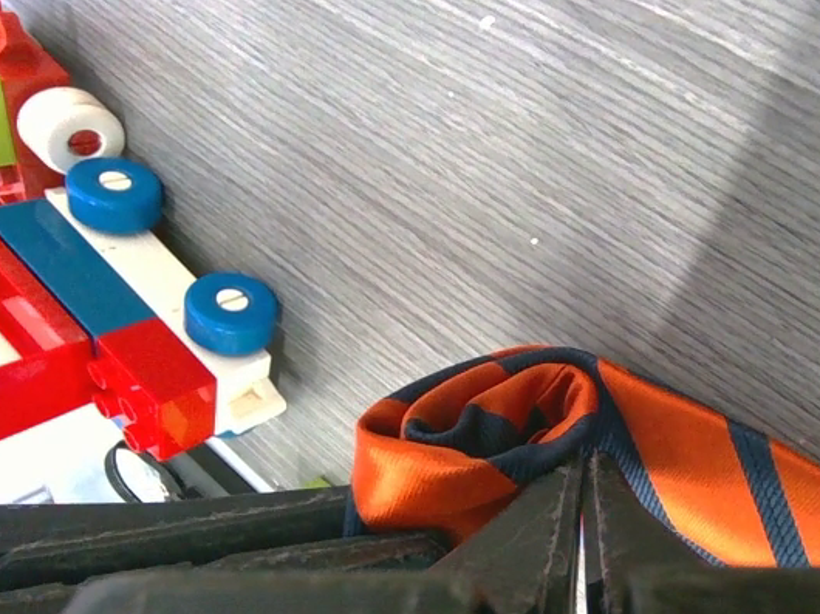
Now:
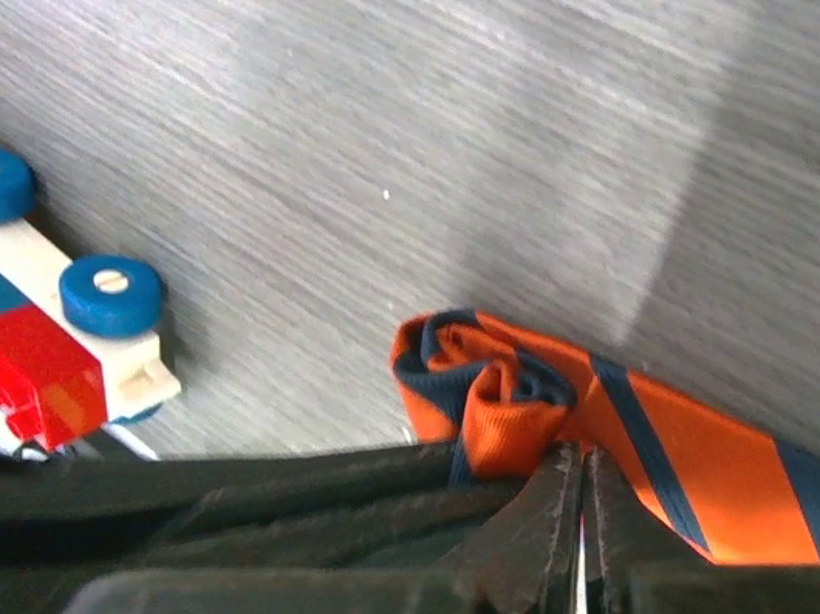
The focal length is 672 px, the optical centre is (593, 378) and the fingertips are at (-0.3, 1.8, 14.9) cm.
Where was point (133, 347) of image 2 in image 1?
[247, 365]
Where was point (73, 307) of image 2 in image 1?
[195, 323]
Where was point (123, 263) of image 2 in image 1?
[244, 282]
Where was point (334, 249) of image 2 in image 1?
[468, 289]
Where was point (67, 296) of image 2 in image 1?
[191, 312]
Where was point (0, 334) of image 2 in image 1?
[126, 346]
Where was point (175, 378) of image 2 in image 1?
[281, 397]
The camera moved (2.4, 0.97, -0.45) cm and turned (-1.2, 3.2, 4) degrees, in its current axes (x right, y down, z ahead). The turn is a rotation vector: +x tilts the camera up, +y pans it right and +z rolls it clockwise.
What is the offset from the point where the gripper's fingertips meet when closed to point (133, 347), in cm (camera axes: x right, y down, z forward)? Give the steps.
Same point in image 1: (247, 365)
Lens distortion: small
With the camera's turn undone = (247, 365) rotated by (1.2, -3.2, -4) degrees = (197, 377)
Parallax in x = 197 − 133 = 64 px
Pixels from centre = 197 − 593 = -396 px
Depth = (focal length × move right − pixels from centre × move ahead) ÷ parallax = (672 × 2.4 − (-396) × (-0.45)) ÷ 64 = (1612.8 − 178.2) ÷ 64 = 1434.6 ÷ 64 = 22.4 cm
Right of the camera ≈ -15.6 cm
Down from the camera ≈ -1.0 cm
From the fingertips = (right, down, depth) − fingertips = (-15.6, -1.0, 22.4) − (-0.3, 1.8, 14.9) = (-15.3, -2.8, 7.5) cm
Would closing now pinch that exact spot? no
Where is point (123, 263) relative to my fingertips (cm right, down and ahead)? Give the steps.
Same point in image 1: (244, 282)
Lens distortion: small
With the camera's turn undone = (244, 282) rotated by (1.2, -3.2, -4) degrees = (187, 291)
Parallax in x = 187 − 123 = 64 px
Pixels from centre = 187 − 593 = -406 px
Depth = (focal length × move right − pixels from centre × move ahead) ÷ parallax = (672 × 2.4 − (-406) × (-0.45)) ÷ 64 = (1612.8 − 182.7) ÷ 64 = 1430.1 ÷ 64 = 22.3 cm
Right of the camera ≈ -15.8 cm
Down from the camera ≈ -3.9 cm
From the fingertips = (right, down, depth) − fingertips = (-15.8, -3.9, 22.3) − (-0.3, 1.8, 14.9) = (-15.5, -5.7, 7.4) cm
Would closing now pinch that exact spot? no
